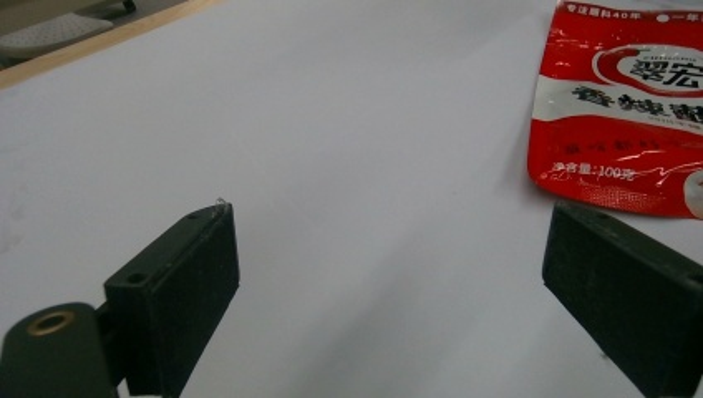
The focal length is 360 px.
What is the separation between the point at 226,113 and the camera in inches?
10.32

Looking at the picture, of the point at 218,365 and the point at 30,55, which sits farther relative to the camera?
the point at 30,55

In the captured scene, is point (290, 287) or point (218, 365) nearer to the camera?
point (218, 365)

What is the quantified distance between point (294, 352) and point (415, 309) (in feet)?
0.187

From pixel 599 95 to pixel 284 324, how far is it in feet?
0.807

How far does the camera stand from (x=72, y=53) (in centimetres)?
37.1

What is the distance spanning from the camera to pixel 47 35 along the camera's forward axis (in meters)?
1.394

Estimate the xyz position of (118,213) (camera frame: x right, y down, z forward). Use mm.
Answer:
(-137, 8, 210)

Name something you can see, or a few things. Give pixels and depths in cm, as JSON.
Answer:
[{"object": "red packet", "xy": [629, 106], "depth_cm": 22.9}]

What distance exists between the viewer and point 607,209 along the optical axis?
0.190 m

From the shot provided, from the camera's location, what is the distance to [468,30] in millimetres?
317

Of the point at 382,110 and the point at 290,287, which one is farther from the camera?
the point at 382,110

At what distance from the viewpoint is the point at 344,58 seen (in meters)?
0.299

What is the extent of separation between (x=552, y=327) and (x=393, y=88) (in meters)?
0.188

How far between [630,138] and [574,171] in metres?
0.038

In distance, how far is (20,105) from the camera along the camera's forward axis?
0.284 meters

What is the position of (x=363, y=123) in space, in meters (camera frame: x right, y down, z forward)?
(0.008, -0.052, 0.246)

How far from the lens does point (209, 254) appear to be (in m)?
0.083
